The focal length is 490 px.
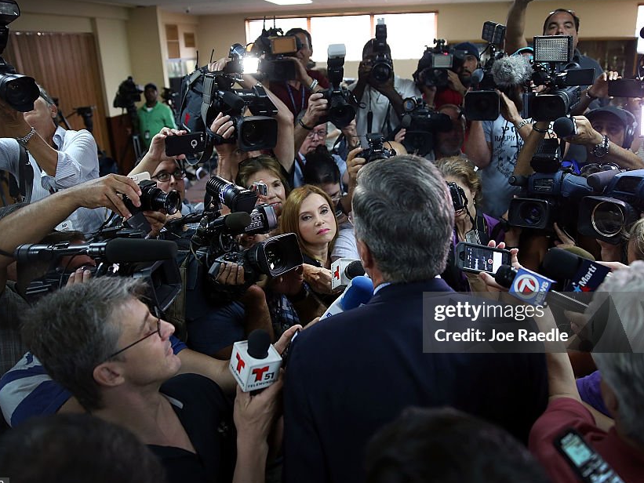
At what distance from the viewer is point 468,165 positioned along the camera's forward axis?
214cm

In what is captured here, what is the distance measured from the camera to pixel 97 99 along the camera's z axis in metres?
6.79

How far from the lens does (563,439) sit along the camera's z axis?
2.31 ft

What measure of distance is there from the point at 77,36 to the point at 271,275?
645cm

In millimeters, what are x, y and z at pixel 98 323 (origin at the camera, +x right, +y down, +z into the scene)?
(-440, 161, 993)

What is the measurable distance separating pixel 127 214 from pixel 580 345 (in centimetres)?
122

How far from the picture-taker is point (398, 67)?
9.29 metres

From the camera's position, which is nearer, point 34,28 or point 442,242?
point 442,242

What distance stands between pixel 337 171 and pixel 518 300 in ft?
5.62

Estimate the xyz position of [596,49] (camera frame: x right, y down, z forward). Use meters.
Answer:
(4.84, -3.38, 8.36)

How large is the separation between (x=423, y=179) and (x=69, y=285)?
777 mm

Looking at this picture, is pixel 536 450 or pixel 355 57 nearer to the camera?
pixel 536 450

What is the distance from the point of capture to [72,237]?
1426 mm

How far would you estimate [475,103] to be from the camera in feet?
7.62

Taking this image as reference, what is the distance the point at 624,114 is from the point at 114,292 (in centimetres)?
264

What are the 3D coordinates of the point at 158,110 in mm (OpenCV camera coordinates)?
(-1981, -1603, 6039)

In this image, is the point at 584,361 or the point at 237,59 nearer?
the point at 584,361

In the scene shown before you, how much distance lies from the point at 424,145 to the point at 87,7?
18.6 ft

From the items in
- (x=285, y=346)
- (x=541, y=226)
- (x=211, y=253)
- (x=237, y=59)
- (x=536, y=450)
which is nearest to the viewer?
(x=536, y=450)

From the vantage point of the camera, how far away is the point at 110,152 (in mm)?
6931

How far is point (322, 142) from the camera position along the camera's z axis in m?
3.13

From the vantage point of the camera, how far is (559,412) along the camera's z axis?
861mm

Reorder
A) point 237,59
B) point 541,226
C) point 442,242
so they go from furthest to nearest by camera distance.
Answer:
point 237,59 > point 541,226 > point 442,242
